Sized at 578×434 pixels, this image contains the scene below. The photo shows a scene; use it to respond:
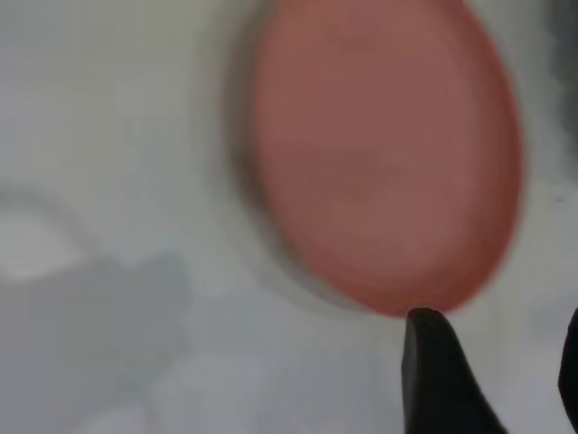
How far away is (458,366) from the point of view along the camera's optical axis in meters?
0.099

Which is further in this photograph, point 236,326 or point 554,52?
point 554,52

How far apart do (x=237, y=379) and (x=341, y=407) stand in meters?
0.059

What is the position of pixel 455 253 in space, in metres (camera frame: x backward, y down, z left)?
(-0.325, 0.018, -0.094)

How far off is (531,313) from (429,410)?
13.09 inches

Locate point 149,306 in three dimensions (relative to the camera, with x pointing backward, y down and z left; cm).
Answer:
(-22.5, 3.4, 5.9)

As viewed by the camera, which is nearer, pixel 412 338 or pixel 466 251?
pixel 412 338

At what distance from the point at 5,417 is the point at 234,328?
0.300ft

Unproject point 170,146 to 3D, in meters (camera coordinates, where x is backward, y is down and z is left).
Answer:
(-0.237, -0.033, 0.053)

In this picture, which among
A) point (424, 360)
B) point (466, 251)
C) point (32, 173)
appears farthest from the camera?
point (466, 251)

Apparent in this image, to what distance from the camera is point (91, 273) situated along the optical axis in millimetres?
214

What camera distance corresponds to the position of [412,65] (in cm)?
31.9

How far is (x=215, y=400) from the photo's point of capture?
0.237 meters

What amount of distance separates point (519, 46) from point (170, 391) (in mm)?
326

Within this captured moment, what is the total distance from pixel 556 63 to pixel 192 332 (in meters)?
0.337

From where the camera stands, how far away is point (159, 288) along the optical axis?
0.227m

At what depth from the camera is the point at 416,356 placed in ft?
0.346

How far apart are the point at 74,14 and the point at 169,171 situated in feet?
0.233

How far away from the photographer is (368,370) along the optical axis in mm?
281

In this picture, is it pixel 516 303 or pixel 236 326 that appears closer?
pixel 236 326

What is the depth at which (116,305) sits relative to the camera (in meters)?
0.217

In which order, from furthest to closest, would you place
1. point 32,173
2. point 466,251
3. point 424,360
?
point 466,251
point 32,173
point 424,360

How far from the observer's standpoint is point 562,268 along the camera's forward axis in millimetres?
408
